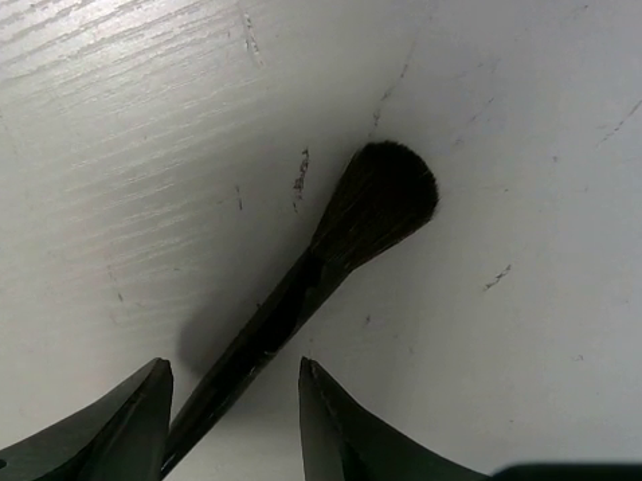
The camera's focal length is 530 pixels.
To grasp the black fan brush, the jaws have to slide right.
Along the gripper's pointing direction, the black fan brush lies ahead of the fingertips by 1.7 cm.
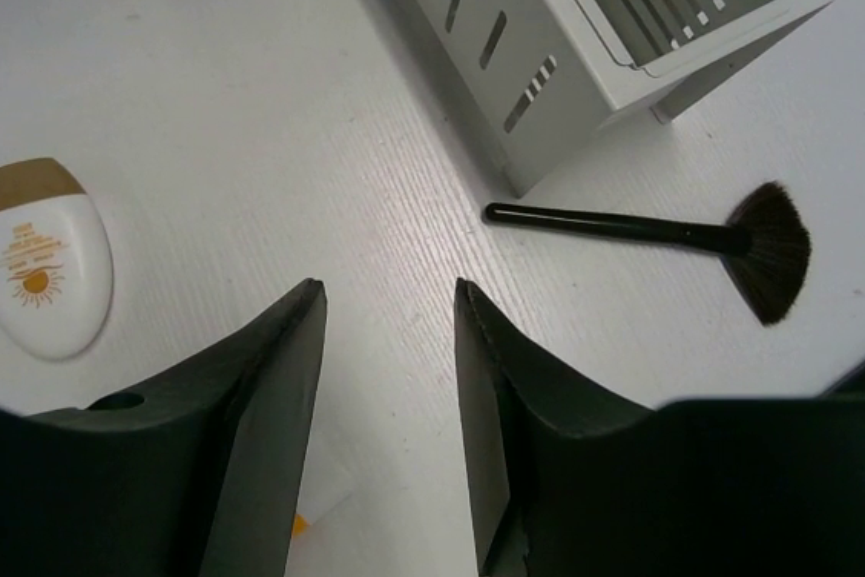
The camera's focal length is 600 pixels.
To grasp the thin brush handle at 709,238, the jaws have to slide right.
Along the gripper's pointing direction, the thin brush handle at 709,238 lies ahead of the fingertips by 12.5 cm.
